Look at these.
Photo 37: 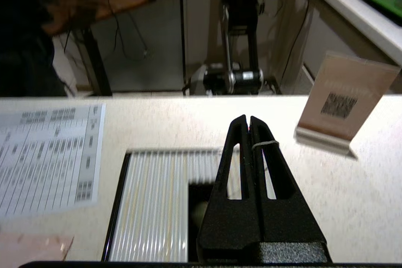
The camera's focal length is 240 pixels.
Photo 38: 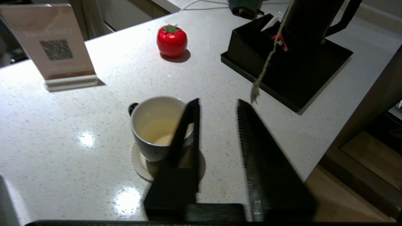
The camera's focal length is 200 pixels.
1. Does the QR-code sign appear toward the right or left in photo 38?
left
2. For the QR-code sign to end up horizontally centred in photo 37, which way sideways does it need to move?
left
